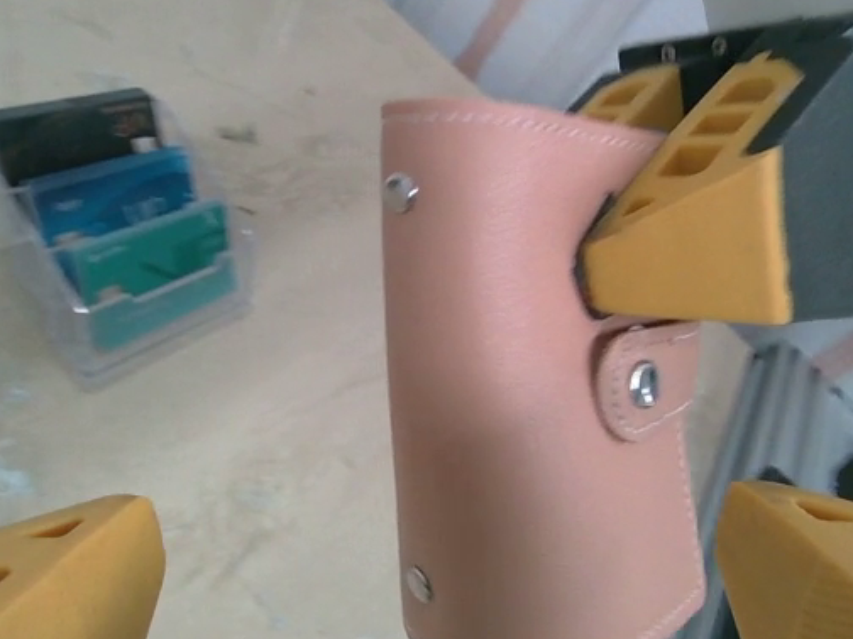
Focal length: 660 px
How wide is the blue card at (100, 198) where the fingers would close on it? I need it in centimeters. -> The blue card at (100, 198) measures 3.5 centimeters across.
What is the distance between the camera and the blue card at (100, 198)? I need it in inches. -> The depth of the blue card at (100, 198) is 12.9 inches.
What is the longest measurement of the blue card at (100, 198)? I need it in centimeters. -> Tip to tip, the blue card at (100, 198) measures about 8.1 centimeters.
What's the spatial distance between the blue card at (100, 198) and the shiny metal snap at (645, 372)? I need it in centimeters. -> The direct distance between the blue card at (100, 198) and the shiny metal snap at (645, 372) works out to 29.1 centimeters.
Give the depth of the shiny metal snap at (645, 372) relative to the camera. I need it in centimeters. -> The distance between the lens and the shiny metal snap at (645, 372) is 13.0 centimeters.
